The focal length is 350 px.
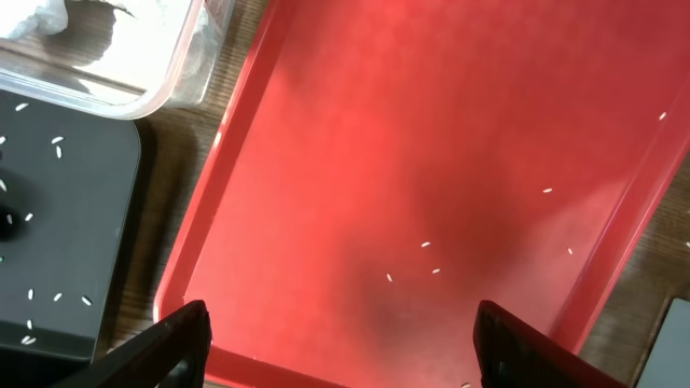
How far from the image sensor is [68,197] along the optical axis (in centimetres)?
21.2

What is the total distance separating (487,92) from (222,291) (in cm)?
22.5

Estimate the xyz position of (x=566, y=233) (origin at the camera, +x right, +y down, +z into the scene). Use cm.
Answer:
(16.7, 2.9, 26.2)

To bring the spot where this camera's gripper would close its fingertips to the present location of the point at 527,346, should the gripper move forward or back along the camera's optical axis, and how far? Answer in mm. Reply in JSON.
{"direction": "back", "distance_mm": 26}

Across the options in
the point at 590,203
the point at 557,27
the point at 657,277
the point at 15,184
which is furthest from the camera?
the point at 657,277

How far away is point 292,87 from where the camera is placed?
22.1cm

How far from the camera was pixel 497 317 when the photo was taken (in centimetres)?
8.2

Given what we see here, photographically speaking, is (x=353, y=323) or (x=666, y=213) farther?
(x=666, y=213)

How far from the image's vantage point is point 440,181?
0.24 meters

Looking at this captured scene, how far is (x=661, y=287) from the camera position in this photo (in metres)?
0.28

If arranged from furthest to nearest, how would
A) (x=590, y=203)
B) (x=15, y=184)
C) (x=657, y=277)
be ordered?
(x=657, y=277)
(x=590, y=203)
(x=15, y=184)

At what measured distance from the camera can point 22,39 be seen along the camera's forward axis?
196 millimetres

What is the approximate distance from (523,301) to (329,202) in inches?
6.65

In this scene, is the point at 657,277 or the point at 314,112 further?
the point at 657,277

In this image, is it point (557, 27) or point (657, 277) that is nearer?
point (557, 27)

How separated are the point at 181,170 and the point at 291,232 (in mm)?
80

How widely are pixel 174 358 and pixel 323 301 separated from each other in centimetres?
17.6

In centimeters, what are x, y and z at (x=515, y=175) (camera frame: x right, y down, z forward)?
(12.2, -1.4, 24.9)

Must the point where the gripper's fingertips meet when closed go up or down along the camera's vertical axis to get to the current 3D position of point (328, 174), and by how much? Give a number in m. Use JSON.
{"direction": "up", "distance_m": 0.048}

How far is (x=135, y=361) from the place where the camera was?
0.207 feet

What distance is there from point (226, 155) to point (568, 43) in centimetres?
24.2

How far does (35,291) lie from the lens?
21.8 cm

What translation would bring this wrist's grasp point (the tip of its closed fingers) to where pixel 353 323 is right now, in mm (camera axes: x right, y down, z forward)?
(7, 59, 157)

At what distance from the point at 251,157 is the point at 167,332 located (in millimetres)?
161

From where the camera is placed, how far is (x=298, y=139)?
226mm

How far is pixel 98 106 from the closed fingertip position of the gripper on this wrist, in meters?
0.11

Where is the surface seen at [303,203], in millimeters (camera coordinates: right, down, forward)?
(-28, 5, 233)
